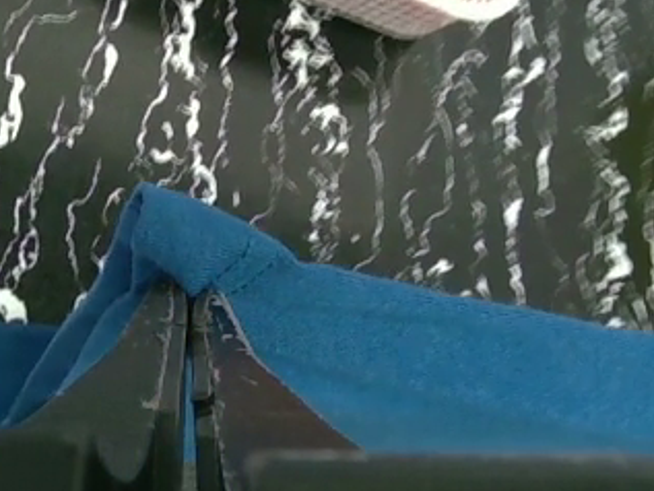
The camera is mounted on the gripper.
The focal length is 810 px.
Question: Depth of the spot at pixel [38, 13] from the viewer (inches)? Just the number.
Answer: 20.9

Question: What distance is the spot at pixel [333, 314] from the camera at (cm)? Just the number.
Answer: 16.6

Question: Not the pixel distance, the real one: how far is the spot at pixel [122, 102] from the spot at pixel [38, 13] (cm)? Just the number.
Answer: 8.5

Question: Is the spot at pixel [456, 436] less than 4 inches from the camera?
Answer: No.

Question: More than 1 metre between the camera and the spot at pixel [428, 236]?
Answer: No.

